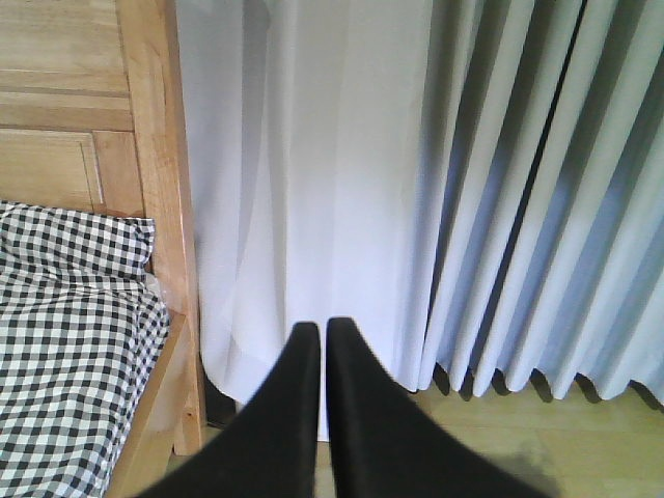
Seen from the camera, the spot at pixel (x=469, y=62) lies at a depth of 93.8 cm.
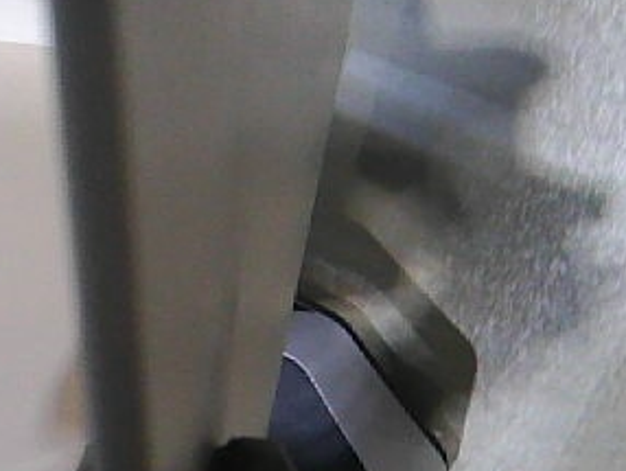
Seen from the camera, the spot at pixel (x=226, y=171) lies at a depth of 12.2 cm.
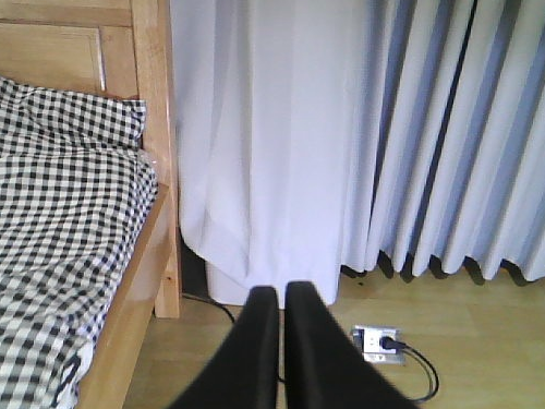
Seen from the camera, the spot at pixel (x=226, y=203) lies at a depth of 127.0 cm.
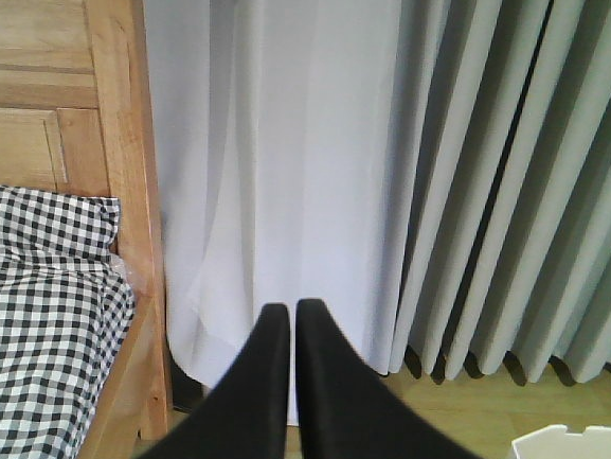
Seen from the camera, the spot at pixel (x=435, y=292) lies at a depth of 125.2 cm.
